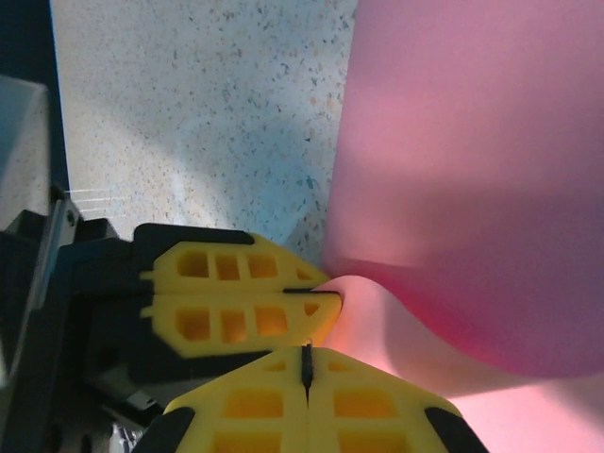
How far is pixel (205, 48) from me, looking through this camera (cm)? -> ~18.8 cm
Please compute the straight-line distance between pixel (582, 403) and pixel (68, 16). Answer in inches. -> ~21.2 in
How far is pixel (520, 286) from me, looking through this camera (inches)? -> ~3.5 in
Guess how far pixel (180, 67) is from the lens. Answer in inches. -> ~8.4 in
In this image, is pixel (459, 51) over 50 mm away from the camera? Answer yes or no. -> yes
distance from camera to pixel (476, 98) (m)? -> ~0.091 m
